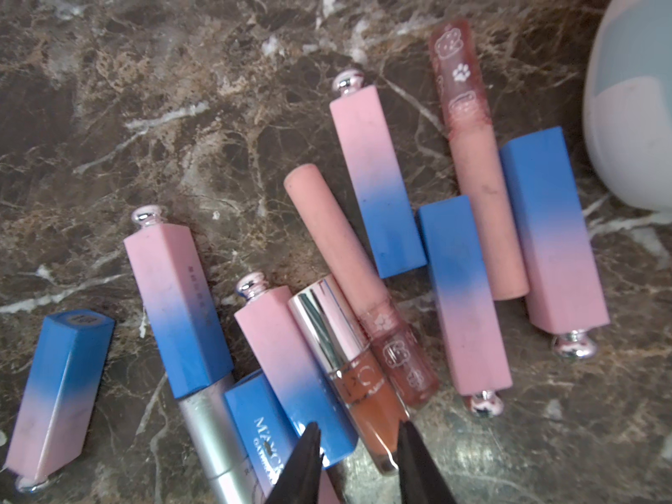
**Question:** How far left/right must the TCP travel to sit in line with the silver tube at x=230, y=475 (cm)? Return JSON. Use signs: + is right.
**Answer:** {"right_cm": -5.3}

